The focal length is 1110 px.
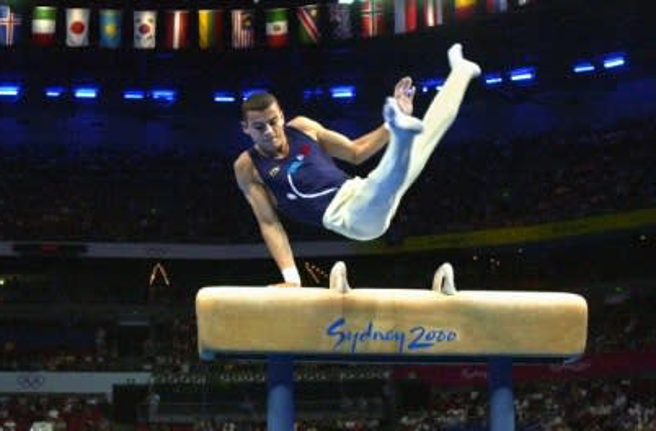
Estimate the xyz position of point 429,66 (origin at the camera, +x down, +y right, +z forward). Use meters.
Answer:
(-4.68, 3.20, 34.47)

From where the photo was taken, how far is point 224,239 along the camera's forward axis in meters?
36.9

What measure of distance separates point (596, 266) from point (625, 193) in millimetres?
3355

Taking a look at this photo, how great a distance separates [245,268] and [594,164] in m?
12.3

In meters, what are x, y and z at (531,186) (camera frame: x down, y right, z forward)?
(-0.94, 6.68, 36.29)

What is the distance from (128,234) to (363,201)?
31785 mm

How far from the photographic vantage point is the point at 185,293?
37.7m

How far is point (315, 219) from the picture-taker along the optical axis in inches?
262

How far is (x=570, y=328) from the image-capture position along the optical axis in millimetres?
6393

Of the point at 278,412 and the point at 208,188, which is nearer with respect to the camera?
the point at 278,412

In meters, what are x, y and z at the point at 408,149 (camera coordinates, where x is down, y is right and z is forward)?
(-0.35, 0.43, 5.90)

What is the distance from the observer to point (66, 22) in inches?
1232

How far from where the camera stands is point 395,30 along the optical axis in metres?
30.1

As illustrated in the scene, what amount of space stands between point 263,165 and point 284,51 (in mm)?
28059

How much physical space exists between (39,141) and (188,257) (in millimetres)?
7663

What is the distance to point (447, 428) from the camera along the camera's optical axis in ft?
102

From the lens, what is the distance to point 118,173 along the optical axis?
3911 centimetres

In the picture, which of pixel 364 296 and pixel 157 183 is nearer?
pixel 364 296

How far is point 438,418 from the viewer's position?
31742mm

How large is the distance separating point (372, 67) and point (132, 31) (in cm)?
792

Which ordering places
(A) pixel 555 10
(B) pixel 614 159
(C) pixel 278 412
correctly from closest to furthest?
1. (C) pixel 278 412
2. (A) pixel 555 10
3. (B) pixel 614 159

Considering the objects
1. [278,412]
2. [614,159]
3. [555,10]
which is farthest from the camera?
[614,159]

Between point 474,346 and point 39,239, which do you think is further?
point 39,239
